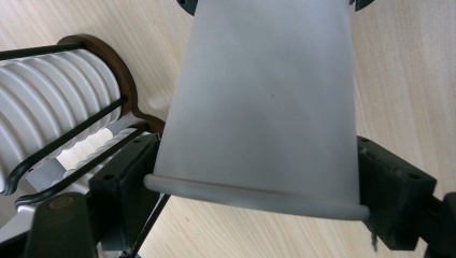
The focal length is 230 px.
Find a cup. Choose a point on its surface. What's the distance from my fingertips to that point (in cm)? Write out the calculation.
Where the fingertips would meet: pixel (247, 144), depth ≈ 11.4 cm
Cup: pixel (264, 108), depth ≈ 6.3 cm
Ahead = object depth - fingertip depth = 6.3 - 11.4 = -5.1 cm
Right of the fingertips ≈ 0.0 cm
Down from the fingertips ≈ -1.3 cm
Straight-line distance = sqrt(ahead^2 + right^2 + down^2) = sqrt((-5.1)^2 + 0.0^2 + (-1.3)^2) = 5.3 cm
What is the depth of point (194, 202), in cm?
31.3
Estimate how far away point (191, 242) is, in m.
0.37
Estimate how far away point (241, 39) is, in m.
0.07
